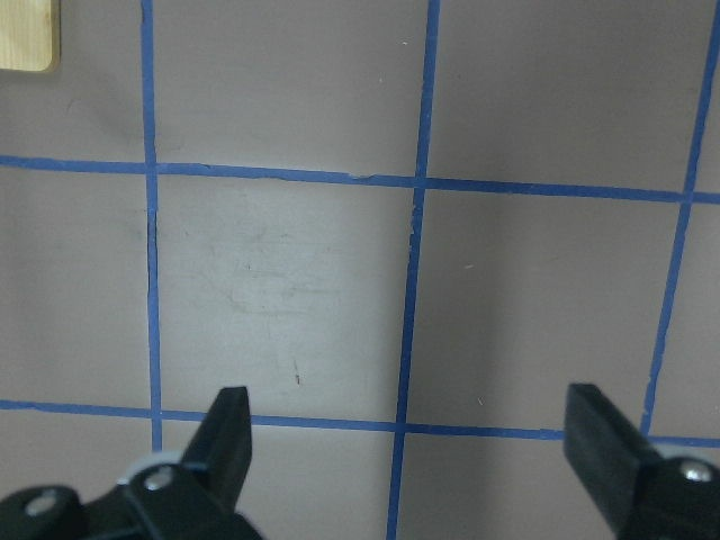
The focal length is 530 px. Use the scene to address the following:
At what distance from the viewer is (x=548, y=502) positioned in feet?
1.75

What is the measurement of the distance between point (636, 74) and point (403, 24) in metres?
0.20

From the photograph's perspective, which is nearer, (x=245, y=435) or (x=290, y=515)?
(x=245, y=435)

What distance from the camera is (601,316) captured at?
1.617 feet

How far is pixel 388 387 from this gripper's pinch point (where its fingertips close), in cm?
35.8

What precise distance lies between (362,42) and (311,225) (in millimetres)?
163

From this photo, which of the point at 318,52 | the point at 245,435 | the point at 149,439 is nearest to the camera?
the point at 245,435

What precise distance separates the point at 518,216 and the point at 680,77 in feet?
0.59

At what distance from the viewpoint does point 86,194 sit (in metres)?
0.47

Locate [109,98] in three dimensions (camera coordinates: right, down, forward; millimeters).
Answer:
(-225, -147, 455)

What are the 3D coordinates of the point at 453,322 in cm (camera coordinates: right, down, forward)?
(7.9, 5.1, 49.5)

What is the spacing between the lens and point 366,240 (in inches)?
18.87

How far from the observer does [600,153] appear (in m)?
0.46

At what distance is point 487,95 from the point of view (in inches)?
17.83

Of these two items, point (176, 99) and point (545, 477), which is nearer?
point (176, 99)

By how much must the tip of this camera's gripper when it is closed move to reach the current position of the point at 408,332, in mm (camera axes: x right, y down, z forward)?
(26, 22, 338)

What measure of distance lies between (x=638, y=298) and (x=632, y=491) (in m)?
0.43

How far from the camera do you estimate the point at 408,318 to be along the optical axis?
0.49 meters

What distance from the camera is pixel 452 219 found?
0.47 meters

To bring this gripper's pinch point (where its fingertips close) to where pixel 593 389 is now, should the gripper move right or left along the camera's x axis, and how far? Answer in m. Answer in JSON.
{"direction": "right", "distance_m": 0.047}

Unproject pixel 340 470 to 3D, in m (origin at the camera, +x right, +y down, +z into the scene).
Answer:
(-0.029, 0.203, 0.527)

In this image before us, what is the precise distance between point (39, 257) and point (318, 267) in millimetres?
257

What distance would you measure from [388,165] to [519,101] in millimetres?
125

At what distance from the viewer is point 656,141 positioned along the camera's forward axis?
46.0cm

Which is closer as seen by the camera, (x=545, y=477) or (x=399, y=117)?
(x=399, y=117)

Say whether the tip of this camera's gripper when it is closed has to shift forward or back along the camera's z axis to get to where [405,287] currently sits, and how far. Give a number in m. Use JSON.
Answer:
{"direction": "forward", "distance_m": 0.329}

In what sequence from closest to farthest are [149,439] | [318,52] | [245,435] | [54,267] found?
1. [245,435]
2. [318,52]
3. [54,267]
4. [149,439]
